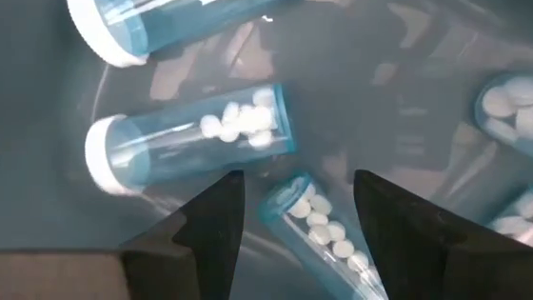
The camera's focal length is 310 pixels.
[request] Facing the lens head-on, would the white cap at (95, 33) be off to your left or right?
[reply] right
[request] If the small bottle at (147, 149) were pushed a little toward the right edge of the frame, would it get farther from the centre?
[reply] no
[request] For a loop over y counting up from 0 in top-left-origin pixel coordinates, which is reached first, the blue bottle at (157, 4) or the small bottle at (147, 149)?
[reply] the blue bottle
[request] Say the white cap at (95, 33) is blown rightward. Does it drift toward the middle or the edge of the image?
[reply] the middle
